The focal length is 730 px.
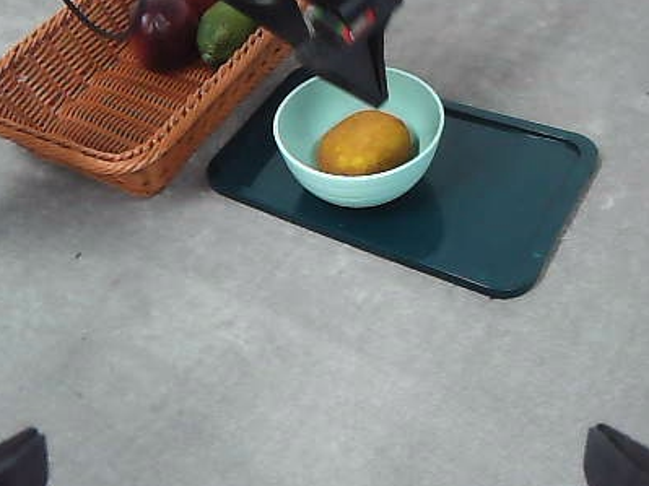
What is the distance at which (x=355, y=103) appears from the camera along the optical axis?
0.567 metres

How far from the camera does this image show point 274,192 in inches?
22.27

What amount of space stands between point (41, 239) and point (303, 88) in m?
0.230

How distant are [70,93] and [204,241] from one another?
217 millimetres

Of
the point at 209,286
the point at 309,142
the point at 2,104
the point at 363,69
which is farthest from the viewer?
the point at 2,104

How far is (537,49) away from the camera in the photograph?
64.7 cm

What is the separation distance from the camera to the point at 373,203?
523mm

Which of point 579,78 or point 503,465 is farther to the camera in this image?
point 579,78

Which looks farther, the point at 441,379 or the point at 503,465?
the point at 441,379

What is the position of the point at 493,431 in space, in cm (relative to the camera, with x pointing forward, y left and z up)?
(42.2, -9.8, -10.9)

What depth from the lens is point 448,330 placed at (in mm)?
470

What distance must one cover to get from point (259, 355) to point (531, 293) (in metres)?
0.182

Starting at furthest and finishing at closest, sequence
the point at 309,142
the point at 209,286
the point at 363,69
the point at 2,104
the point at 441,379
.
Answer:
the point at 2,104 → the point at 309,142 → the point at 209,286 → the point at 363,69 → the point at 441,379

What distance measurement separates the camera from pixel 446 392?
1.450 ft

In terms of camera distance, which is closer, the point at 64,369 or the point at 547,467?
the point at 547,467

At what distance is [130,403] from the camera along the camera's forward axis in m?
0.457

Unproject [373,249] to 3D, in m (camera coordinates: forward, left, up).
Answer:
(0.518, -0.035, -0.005)

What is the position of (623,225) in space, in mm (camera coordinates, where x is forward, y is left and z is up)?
(511, -206, 12)

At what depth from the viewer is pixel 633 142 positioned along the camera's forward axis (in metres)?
0.563

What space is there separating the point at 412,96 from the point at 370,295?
0.506 feet

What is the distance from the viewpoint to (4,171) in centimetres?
61.4

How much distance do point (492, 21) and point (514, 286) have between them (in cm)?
30.4

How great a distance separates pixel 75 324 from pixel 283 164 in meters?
0.200
